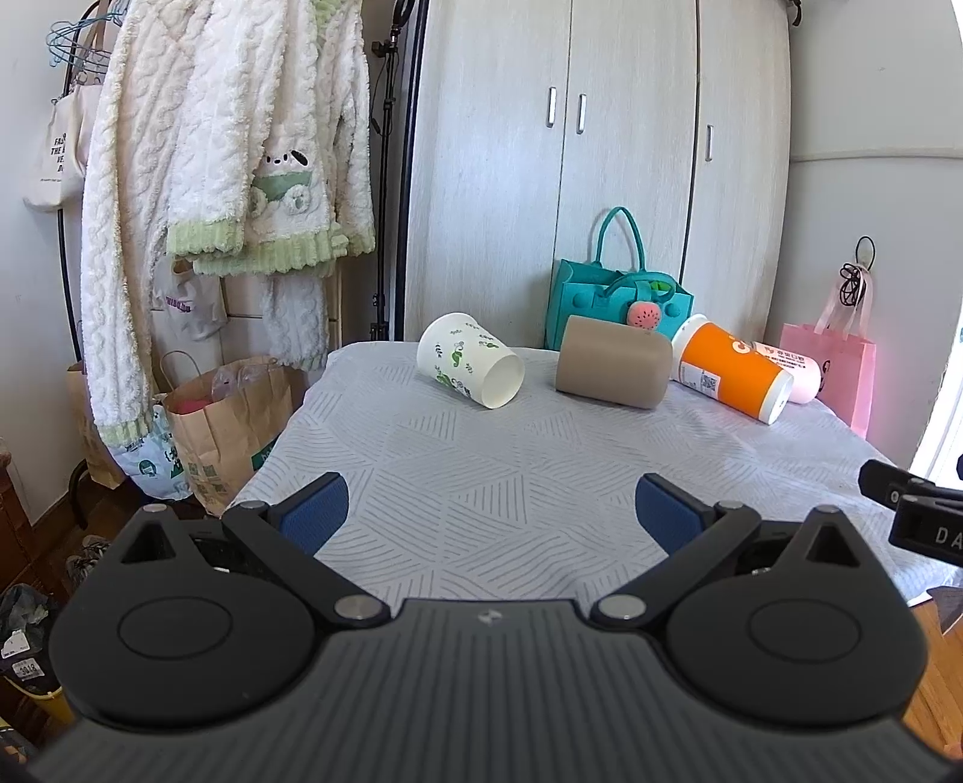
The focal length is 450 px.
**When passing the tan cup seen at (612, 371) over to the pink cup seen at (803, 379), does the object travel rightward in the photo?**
yes

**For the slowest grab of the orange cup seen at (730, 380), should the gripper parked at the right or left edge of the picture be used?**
left

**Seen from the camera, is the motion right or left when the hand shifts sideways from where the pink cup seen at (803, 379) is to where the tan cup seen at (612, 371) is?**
left

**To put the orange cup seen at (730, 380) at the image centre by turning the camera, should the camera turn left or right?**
right

